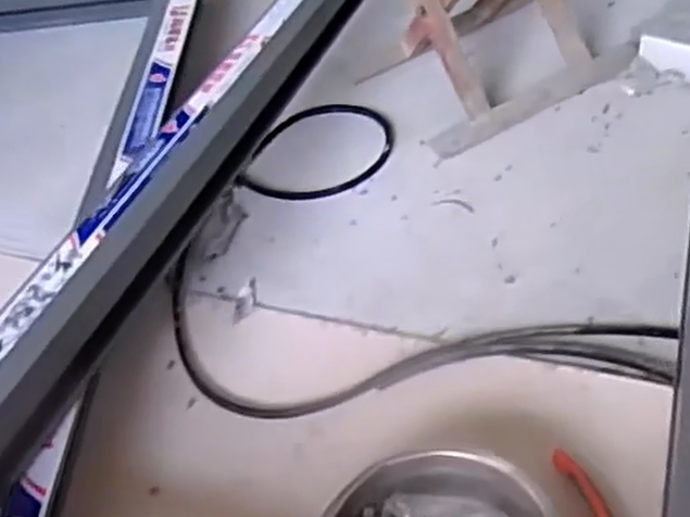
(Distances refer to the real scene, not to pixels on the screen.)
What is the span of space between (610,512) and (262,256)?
44.1 centimetres

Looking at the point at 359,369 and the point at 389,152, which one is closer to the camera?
the point at 359,369

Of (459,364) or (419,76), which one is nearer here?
(459,364)

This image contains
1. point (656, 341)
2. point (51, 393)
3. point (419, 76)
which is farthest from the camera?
point (419, 76)

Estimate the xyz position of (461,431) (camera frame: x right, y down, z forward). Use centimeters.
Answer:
(10.0, 14.8, 71.1)

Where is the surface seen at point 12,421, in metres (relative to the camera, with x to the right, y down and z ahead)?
(-0.252, 0.123, 0.633)

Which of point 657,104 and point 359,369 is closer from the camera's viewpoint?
point 359,369

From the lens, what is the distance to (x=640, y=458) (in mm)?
656

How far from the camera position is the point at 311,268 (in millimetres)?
881

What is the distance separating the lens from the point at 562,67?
3.503 feet

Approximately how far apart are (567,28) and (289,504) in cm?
70.2

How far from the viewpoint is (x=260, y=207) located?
95.4cm

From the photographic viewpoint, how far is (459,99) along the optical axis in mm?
1015

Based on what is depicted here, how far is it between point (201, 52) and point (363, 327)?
2.365 ft

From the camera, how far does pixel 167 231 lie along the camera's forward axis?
2.526 ft

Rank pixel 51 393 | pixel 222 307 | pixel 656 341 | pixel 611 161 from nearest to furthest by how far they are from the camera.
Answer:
pixel 51 393 → pixel 656 341 → pixel 222 307 → pixel 611 161

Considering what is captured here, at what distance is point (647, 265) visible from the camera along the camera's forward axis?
2.702ft

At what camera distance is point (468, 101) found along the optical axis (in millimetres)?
996

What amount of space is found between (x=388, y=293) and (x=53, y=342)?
0.33 m

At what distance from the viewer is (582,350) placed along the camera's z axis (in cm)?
75.5

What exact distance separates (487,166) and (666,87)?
10.60 inches

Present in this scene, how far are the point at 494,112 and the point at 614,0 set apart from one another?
0.38 meters

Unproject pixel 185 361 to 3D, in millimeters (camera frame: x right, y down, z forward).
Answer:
(-154, 98, 800)
